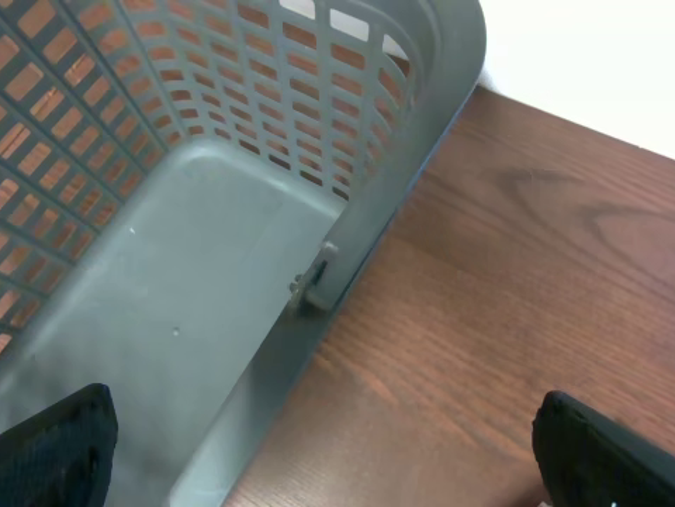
Query: what's the forward distance to the grey basket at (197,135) from the fingertips along the gripper's pointing direction
Result: 393 millimeters
Query: How should I move, left or right, to get my gripper in line with the grey basket?
Result: left
